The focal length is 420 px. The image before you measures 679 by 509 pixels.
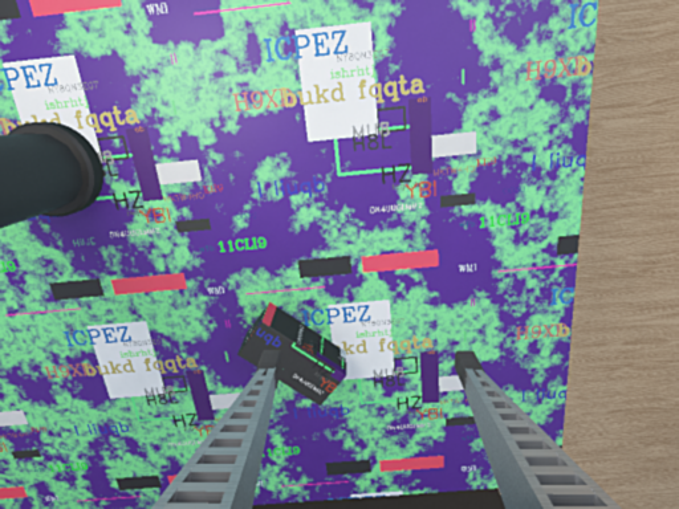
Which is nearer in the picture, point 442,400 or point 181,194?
point 181,194

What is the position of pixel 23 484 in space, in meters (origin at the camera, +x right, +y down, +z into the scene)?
(-0.411, 0.299, 0.549)

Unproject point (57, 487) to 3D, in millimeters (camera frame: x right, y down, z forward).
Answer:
(-367, 303, 550)

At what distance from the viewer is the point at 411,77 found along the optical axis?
1.282 ft

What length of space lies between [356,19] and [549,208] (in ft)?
0.861

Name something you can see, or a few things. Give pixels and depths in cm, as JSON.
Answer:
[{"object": "box", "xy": [300, 350], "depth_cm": 42.7}]

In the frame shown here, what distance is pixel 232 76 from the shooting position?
0.392 meters

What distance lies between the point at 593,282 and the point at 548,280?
0.796m

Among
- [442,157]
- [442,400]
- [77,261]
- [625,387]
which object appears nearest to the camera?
[442,157]

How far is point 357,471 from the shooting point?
53.8 cm

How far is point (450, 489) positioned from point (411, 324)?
24.7 cm

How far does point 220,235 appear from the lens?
1.444 feet

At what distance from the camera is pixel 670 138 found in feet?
3.265

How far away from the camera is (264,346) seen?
1.399 ft

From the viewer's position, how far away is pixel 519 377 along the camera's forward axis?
0.492 meters

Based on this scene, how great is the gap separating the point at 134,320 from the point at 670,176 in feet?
3.930

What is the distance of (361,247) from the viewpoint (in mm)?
443

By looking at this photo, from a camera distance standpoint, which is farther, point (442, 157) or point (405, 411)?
point (405, 411)
